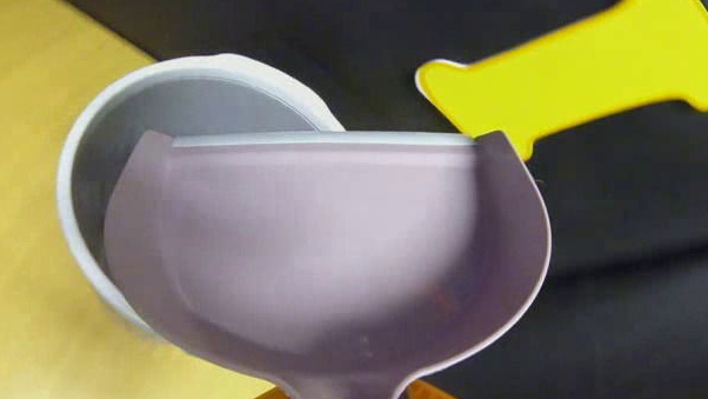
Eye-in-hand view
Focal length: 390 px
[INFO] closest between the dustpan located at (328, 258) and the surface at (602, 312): the dustpan located at (328, 258)
